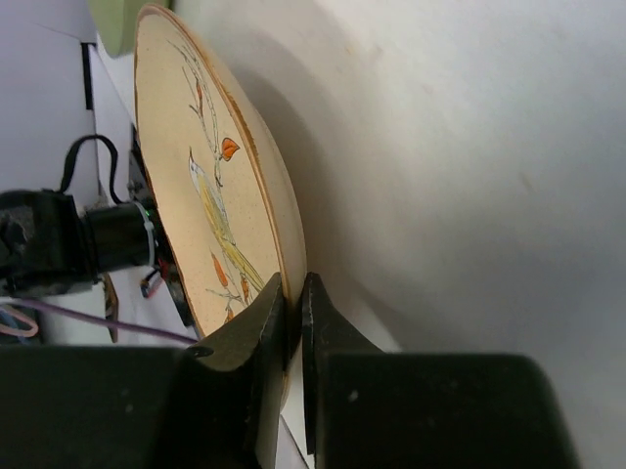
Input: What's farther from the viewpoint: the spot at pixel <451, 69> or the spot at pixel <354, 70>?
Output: The spot at pixel <354, 70>.
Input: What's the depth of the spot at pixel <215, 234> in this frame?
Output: 22.0 centimeters.
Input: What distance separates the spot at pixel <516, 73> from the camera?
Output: 9.4 centimeters.
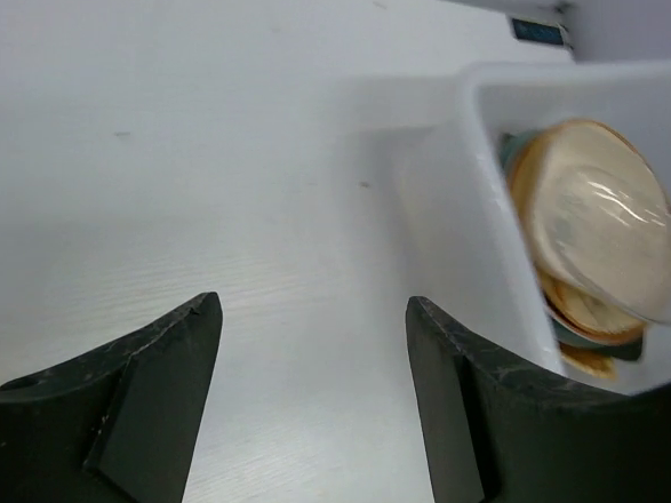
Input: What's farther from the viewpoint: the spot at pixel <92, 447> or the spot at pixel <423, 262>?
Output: The spot at pixel <423, 262>.
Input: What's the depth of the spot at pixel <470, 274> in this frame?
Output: 35.9 centimeters.
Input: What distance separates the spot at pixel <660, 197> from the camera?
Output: 42.8 centimeters.
